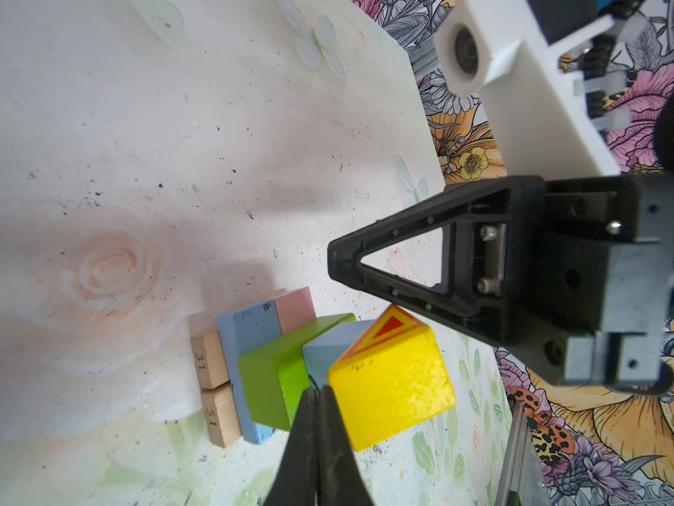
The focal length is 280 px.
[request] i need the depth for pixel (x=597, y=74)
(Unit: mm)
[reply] 128 millimeters.
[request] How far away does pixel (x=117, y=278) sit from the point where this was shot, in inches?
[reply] 5.0 inches.
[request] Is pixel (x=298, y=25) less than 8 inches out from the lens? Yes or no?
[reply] No.
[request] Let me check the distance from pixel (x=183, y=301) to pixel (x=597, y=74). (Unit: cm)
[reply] 22.0 centimeters.
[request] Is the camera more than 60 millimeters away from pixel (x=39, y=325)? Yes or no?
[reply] Yes.
